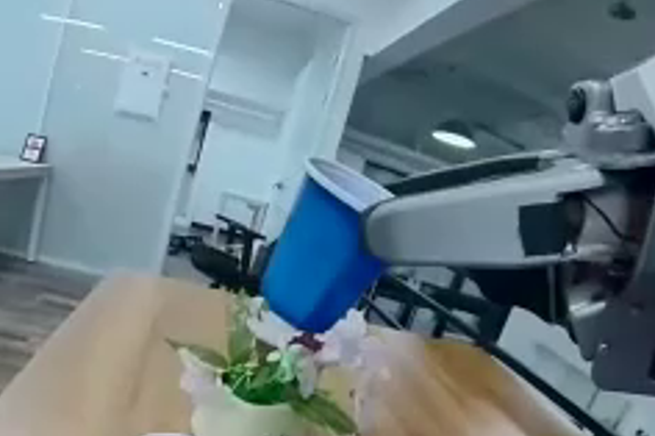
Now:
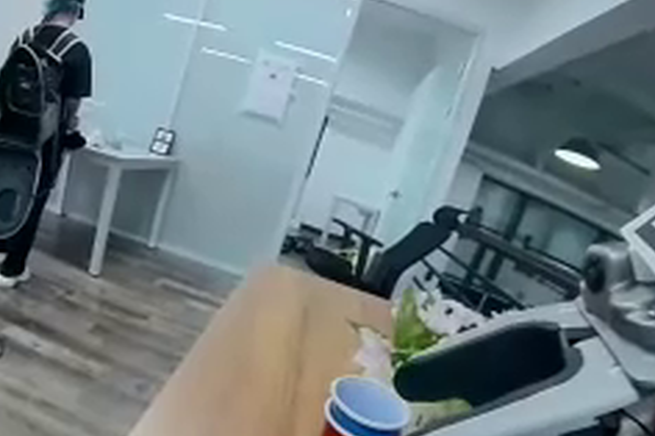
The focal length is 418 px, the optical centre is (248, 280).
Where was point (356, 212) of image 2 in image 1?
[245, 206]
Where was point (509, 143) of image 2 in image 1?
[388, 128]
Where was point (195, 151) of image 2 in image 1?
[68, 155]
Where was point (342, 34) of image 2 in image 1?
[215, 27]
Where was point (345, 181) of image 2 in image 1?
[231, 176]
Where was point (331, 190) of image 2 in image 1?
[218, 186]
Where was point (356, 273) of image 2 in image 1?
[242, 269]
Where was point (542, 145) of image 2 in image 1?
[420, 128]
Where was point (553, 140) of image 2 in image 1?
[430, 122]
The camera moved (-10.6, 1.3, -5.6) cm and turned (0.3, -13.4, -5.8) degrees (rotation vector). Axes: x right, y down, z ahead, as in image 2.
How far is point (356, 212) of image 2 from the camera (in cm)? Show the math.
Match in image 1: (245, 206)
Lens distortion: small
Without the rotation = (245, 206) rotated by (-0.3, 13.4, 5.8) degrees = (352, 211)
Parallax in x = 352 - 356 = -4 px, too small to triangulate
Depth ~ 402.5 cm
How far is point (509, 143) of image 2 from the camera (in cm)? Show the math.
Match in image 1: (388, 128)
Lens distortion: too large to triangulate
Depth ~ 445.0 cm
